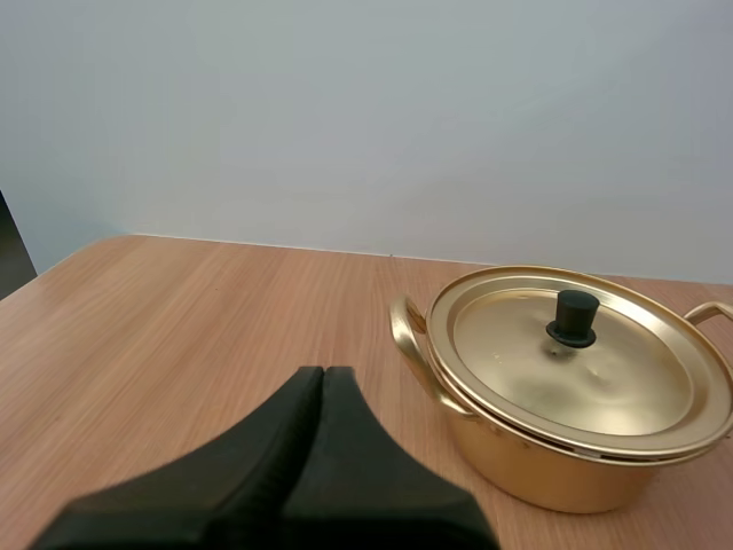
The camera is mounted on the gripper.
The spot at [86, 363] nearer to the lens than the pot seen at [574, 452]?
No
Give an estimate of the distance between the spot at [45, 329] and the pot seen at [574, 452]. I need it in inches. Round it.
Approximately 16 inches
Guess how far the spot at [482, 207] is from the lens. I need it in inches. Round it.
Approximately 19 inches
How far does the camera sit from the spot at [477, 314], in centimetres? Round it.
Approximately 29 centimetres
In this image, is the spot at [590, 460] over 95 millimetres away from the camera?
Yes
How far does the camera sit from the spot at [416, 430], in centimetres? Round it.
Approximately 29 centimetres
